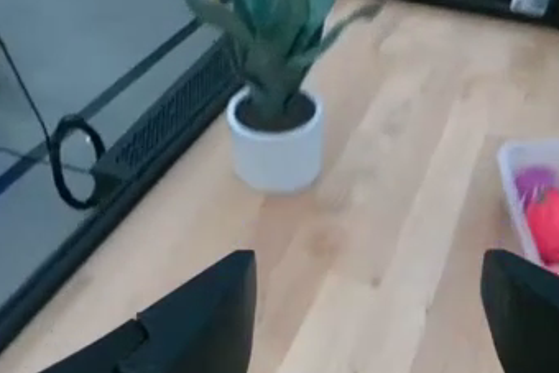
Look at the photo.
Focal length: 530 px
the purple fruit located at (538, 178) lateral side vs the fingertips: right
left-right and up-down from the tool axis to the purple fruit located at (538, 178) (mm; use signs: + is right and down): 187, 108
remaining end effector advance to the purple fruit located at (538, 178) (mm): 372
